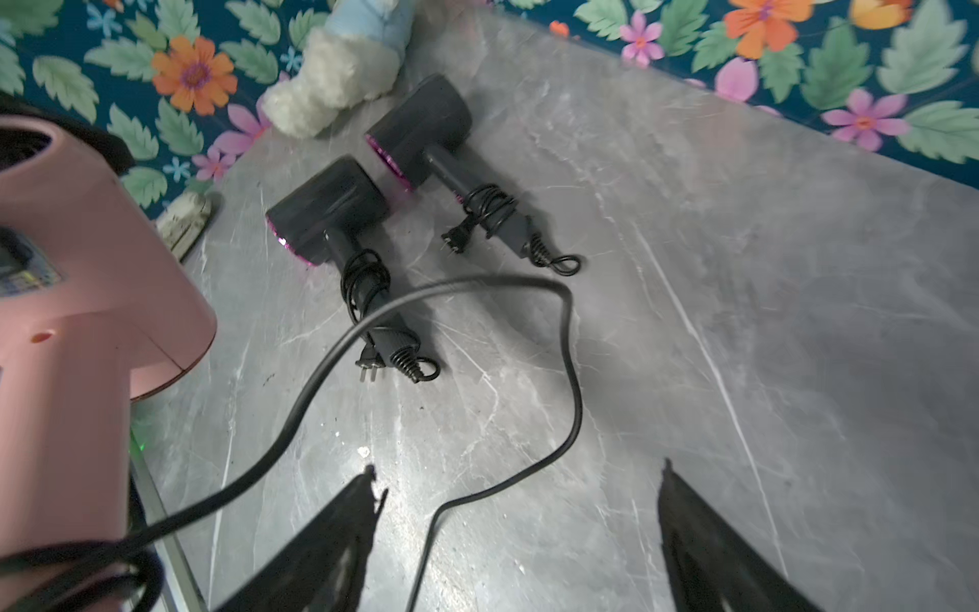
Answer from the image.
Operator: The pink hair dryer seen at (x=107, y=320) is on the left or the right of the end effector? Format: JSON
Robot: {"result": "left"}
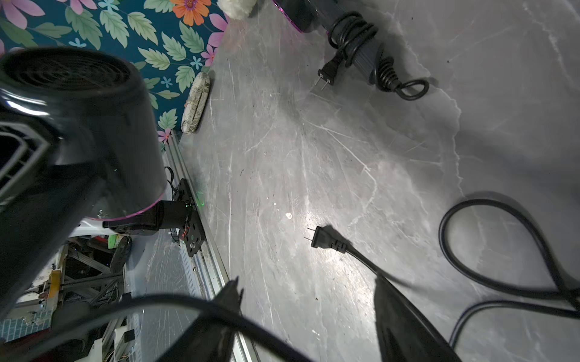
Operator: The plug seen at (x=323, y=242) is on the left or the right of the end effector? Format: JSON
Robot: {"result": "right"}
